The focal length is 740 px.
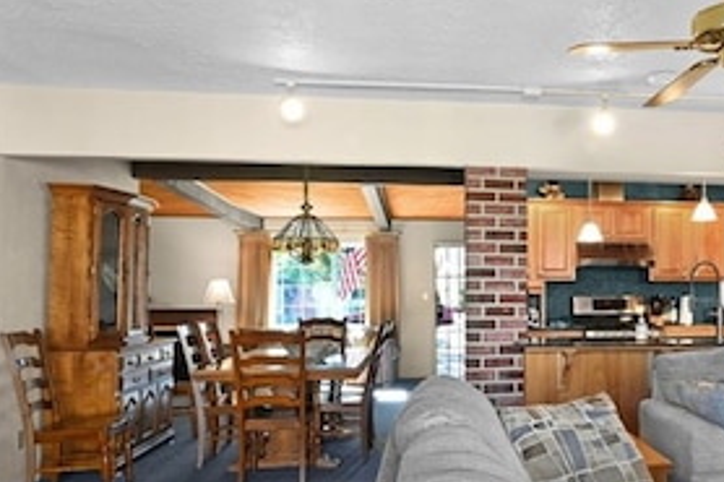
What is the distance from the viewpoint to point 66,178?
565 centimetres

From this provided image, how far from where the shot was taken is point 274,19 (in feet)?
11.2

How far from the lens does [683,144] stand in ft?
15.2

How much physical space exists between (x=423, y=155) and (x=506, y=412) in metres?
2.31

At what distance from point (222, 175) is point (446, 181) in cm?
193

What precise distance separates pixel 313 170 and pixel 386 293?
3.95 metres

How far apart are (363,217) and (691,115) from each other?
19.4 feet

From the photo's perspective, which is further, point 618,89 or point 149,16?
point 618,89

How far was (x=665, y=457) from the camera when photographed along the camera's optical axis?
307 cm

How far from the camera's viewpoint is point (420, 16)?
3.26 metres

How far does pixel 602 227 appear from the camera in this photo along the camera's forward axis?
269 inches

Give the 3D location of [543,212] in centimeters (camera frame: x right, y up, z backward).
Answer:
(174, 27, -687)

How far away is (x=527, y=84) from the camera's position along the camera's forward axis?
4196 mm

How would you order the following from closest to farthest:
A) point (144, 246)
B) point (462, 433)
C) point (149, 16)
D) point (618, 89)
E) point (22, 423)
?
point (462, 433)
point (149, 16)
point (618, 89)
point (22, 423)
point (144, 246)

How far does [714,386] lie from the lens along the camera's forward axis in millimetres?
3009

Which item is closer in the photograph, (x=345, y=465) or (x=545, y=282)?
(x=345, y=465)

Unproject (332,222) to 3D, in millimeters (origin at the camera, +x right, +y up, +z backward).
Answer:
(-304, 220, -10219)

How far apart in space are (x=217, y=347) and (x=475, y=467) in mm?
5276

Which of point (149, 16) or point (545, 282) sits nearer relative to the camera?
point (149, 16)

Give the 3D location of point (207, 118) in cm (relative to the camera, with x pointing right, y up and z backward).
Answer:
(-86, 72, -481)

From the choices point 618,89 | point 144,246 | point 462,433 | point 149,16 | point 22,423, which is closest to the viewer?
point 462,433

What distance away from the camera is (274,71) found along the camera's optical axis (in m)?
4.23

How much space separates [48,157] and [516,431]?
139 inches
